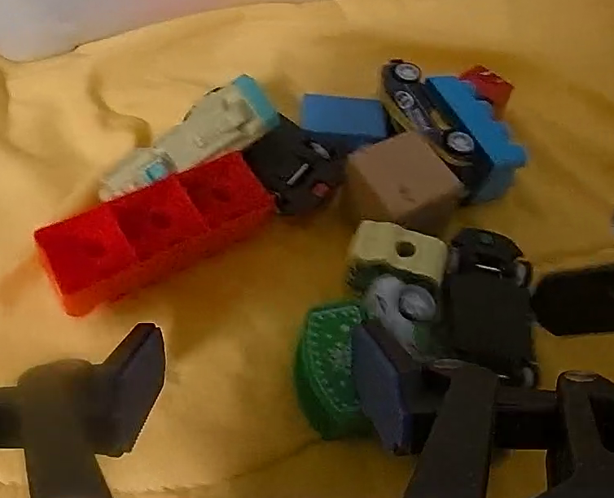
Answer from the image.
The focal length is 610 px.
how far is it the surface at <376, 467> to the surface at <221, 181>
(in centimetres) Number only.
10.4
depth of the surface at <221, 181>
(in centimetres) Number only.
19.9
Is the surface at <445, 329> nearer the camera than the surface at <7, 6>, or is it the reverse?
surface at <445, 329>
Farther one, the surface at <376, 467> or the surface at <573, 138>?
surface at <573, 138>
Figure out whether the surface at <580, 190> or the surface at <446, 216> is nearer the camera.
surface at <446, 216>
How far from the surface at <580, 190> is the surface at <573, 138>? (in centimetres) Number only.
3.1
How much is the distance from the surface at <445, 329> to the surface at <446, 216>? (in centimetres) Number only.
4.2
